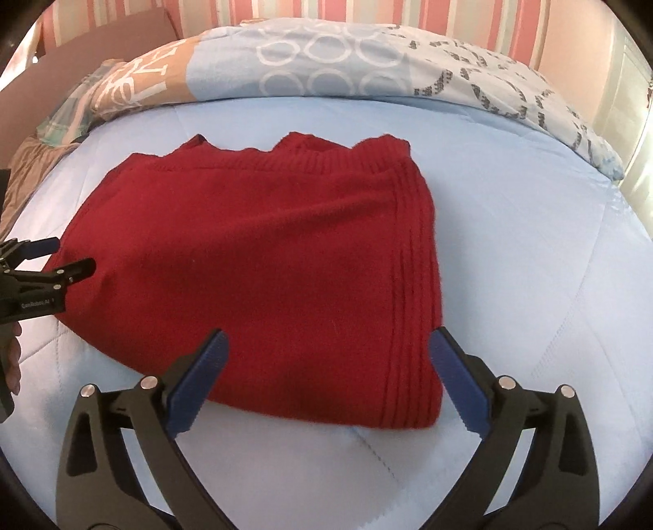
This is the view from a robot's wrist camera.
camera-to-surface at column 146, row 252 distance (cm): 16.2
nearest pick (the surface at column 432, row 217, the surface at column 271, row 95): surface at column 432, row 217
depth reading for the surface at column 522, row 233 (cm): 22.0
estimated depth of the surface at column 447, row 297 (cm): 18.0
